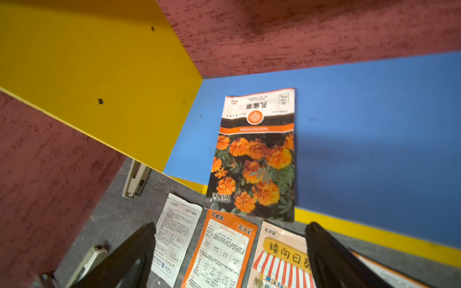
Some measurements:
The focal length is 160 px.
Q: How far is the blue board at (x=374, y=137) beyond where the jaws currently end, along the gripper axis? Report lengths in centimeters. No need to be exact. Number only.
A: 10
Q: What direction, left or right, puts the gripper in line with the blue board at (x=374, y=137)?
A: right
